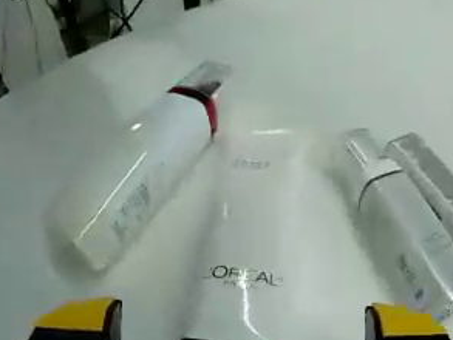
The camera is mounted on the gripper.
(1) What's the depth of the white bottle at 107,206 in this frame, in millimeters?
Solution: 160 mm
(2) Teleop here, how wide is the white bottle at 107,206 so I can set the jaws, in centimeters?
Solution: 4.3 cm
